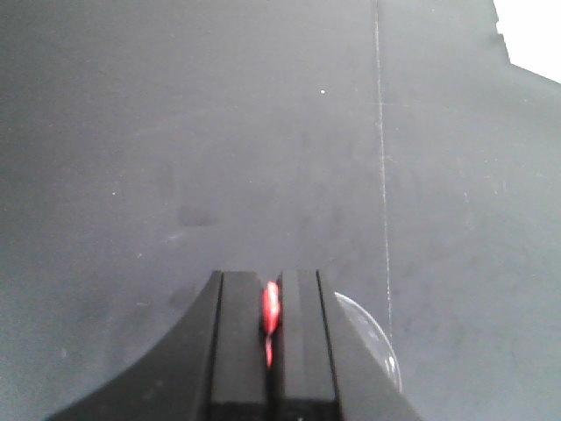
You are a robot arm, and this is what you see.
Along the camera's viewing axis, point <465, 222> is 0.31 metres out.
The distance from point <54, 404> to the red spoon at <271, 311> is 0.14 metres.
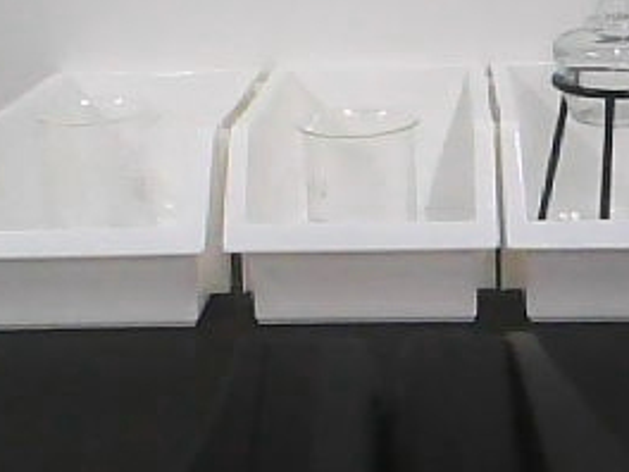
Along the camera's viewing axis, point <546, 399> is 0.10 metres out.
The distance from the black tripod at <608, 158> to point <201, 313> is 0.25 metres.
